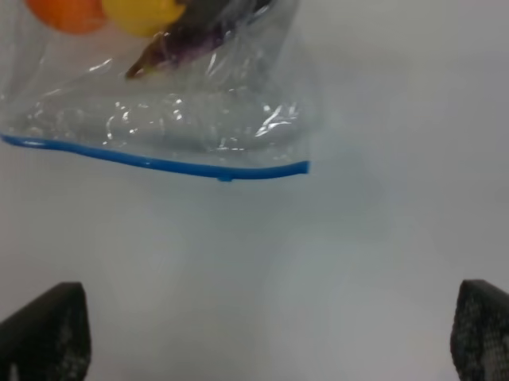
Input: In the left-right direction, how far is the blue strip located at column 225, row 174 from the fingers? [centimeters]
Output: 2.5 centimeters left
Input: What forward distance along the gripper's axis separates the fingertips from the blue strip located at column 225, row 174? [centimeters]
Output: 25.1 centimeters
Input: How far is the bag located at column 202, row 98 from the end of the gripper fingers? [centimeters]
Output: 31.1 centimeters
